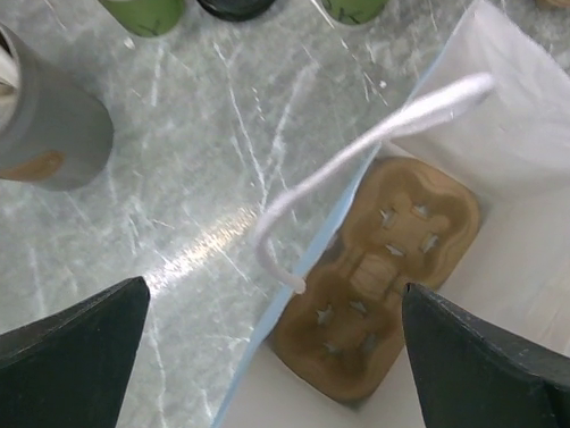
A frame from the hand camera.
**What's the depth of the surface at <145, 143> in this frame?
(A) 1.7 inches (B) 8.2 inches (C) 3.8 inches (D) 17.6 inches**
(D)

**What's the depth of the surface at <101, 367> in this frame?
(A) 6.6 inches (B) 4.4 inches**
(B)

**What's the depth of the surface at <377, 95> in this frame?
(A) 37.4 inches (B) 17.7 inches**
(B)

**What's the depth of the surface at <561, 199> in this frame?
(A) 10.2 inches (B) 5.4 inches**
(A)

